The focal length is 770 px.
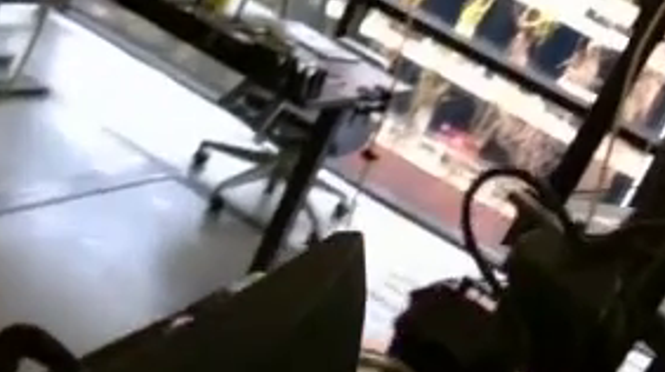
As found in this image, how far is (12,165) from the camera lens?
259.5 cm

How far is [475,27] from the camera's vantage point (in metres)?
3.287

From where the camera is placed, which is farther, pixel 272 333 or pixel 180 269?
pixel 180 269

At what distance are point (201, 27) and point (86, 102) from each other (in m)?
1.286

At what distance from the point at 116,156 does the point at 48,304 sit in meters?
0.912

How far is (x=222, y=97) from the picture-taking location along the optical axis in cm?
360.6

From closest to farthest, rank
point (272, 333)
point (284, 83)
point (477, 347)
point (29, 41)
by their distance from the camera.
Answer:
point (272, 333)
point (477, 347)
point (284, 83)
point (29, 41)

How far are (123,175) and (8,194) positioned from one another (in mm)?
430

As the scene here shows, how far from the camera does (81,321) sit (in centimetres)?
206.7

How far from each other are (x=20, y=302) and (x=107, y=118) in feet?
4.033

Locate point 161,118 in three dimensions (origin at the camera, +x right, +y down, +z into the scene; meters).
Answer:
(-0.686, -0.286, 3.349)

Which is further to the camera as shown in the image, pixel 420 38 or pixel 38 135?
pixel 420 38

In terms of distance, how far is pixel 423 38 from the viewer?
3.378m

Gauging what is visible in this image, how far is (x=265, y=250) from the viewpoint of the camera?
250.3cm

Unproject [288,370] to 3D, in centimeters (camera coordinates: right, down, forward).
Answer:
(-0.4, 1.8, 8.0)

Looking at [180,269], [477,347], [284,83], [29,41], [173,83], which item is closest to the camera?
[477,347]

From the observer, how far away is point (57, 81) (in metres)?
3.272

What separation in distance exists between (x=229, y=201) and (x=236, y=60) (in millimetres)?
964

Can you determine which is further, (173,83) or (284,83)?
(173,83)

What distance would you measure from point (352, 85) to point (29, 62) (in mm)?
1726

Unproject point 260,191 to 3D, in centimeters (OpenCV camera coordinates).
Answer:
(-26.0, 1.8, 306.6)

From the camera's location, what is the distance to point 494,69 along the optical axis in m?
3.282

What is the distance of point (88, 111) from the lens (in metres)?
3.147
